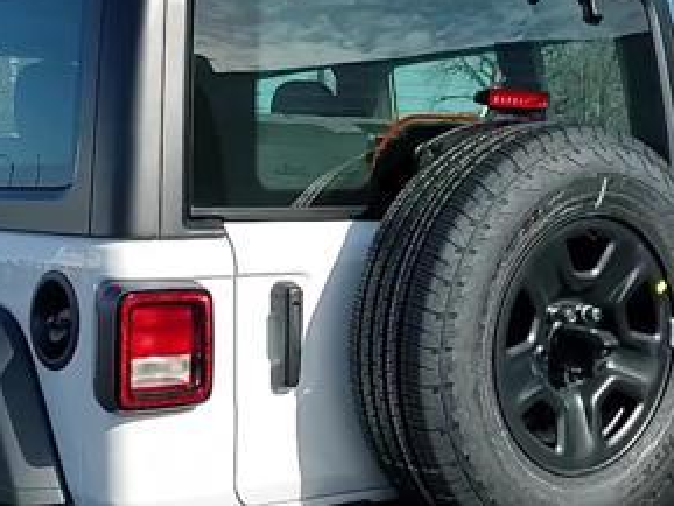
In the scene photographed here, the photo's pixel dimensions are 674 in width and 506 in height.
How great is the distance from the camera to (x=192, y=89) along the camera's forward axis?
7.44 feet

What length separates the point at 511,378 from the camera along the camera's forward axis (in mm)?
2323

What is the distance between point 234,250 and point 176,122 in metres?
0.28

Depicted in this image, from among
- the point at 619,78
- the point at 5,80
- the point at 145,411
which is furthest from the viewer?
the point at 619,78

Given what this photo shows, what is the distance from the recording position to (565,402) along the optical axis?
245 cm

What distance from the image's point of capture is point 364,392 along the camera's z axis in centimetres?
231

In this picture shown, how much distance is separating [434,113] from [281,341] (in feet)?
2.62

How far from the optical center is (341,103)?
2.60 meters

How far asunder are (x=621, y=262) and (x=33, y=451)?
4.29 feet

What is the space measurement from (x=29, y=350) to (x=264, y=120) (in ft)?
2.30

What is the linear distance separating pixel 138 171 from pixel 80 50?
0.35 m

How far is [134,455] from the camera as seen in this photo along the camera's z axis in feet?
6.91

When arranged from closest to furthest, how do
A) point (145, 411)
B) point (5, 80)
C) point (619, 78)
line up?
point (145, 411) < point (5, 80) < point (619, 78)

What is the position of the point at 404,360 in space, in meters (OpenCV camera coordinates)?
(0.13, 0.21, 2.19)

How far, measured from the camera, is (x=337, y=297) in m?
2.38

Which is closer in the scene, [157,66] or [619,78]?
[157,66]

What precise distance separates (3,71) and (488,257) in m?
1.30

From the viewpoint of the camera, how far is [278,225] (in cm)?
232

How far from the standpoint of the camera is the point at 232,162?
233 cm

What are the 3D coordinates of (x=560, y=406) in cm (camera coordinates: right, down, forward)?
(47, 33, 244)

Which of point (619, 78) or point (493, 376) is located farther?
point (619, 78)

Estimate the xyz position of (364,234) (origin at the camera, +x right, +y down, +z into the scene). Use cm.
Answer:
(6, -4, 245)

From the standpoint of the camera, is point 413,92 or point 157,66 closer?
point 157,66
